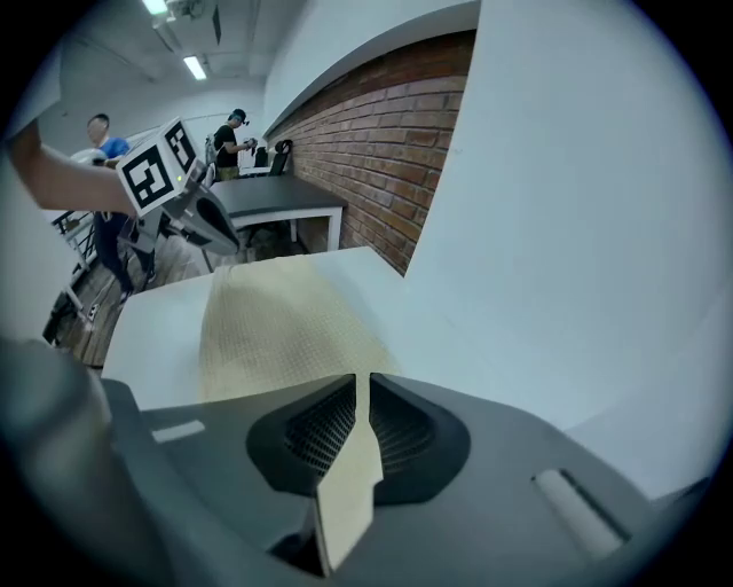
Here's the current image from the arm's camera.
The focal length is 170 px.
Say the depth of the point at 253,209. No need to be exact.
Seen from the camera, the point at 253,209 lies at a depth of 646 mm.
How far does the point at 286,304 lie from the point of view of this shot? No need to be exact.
The camera is separated from the point at 286,304 by 269 mm.
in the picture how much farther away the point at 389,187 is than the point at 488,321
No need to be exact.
With the point at 488,321 set to zero depth, the point at 389,187 sits at 360 mm.
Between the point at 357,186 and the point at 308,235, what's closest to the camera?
Depth-wise, of the point at 357,186 and the point at 308,235, the nearer is the point at 357,186.
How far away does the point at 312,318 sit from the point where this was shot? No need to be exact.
The camera sees the point at 312,318 at a depth of 258 mm.
